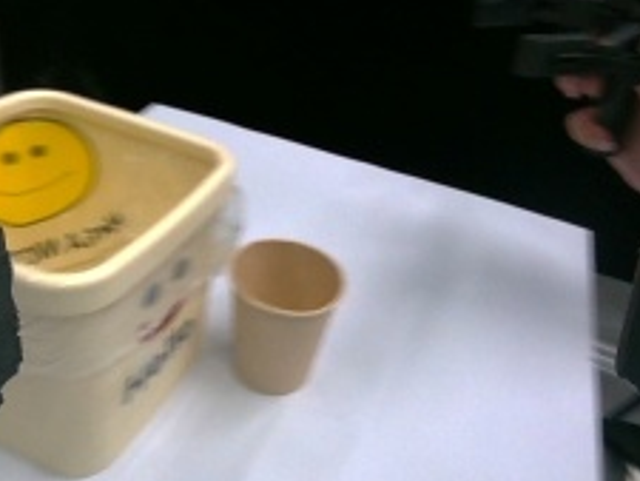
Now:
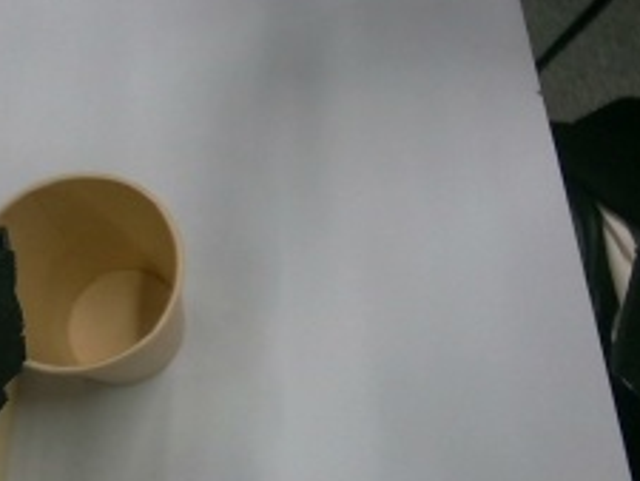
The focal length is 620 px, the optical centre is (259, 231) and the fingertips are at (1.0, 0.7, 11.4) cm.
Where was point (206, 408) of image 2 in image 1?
[302, 428]
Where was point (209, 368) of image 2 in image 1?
[313, 407]
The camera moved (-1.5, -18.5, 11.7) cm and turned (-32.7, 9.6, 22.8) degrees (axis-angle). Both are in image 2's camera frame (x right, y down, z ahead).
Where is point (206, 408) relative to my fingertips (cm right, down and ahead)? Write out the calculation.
In image 1: (302, 428)
Lens distortion: small
Without the rotation = (302, 428) rotated by (32.7, -9.6, -22.8) degrees = (199, 62)
Parallax in y = 62 - 408 = -346 px
Pixels from centre = 62 - 231 = -169 px
Depth = (focal length × move down - pixels from centre × move ahead) / parallax = (620 × (-18.5) - (-169) × 11.7) / (-346) = (-11470 - (-1977.3)) / (-346) = -9492.7 / (-346) = 27.4 cm
Right of the camera = (x - centre x) × depth / focal length = (206 - 259) × 27.4 / 620 = -2.3 cm
Down from the camera = (y - centre y) × depth / focal length = (408 - 231) × 27.4 / 620 = 7.8 cm
From the fingertips = (right, down, depth) - fingertips = (-2.3, 7.8, 27.4) - (1.0, 0.7, 11.4) = (-3.3, 7.1, 16.0) cm
Would the fingertips close on that exact spot? no
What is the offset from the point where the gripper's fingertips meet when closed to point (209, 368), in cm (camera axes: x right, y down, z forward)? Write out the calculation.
In image 1: (313, 407)
Lens distortion: small
Without the rotation = (313, 407) rotated by (32.7, -9.6, -22.8) degrees = (201, 38)
Parallax in y = 38 - 368 = -330 px
Pixels from centre = 38 - 231 = -193 px
Depth = (focal length × move down - pixels from centre × move ahead) / parallax = (620 × (-18.5) - (-193) × 11.7) / (-330) = (-11470 - (-2258.1)) / (-330) = -9211.9 / (-330) = 27.9 cm
Right of the camera = (x - centre x) × depth / focal length = (209 - 259) × 27.9 / 620 = -2.2 cm
Down from the camera = (y - centre y) × depth / focal length = (368 - 231) × 27.9 / 620 = 6.2 cm
From the fingertips = (right, down, depth) - fingertips = (-2.2, 6.2, 27.9) - (1.0, 0.7, 11.4) = (-3.2, 5.5, 16.5) cm
Would the fingertips close on that exact spot? no
